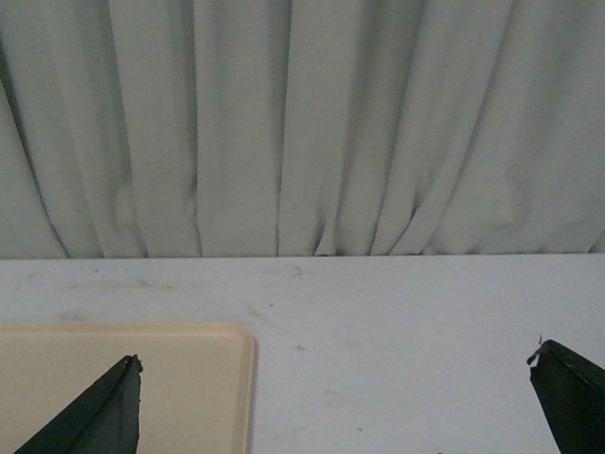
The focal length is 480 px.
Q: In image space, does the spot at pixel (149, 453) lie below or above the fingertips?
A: below
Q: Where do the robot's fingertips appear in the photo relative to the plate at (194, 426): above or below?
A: above
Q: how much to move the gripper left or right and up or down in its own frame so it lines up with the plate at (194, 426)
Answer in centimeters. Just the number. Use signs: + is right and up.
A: -8.0, -26.1
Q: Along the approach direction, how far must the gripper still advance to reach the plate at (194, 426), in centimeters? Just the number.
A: 20.0
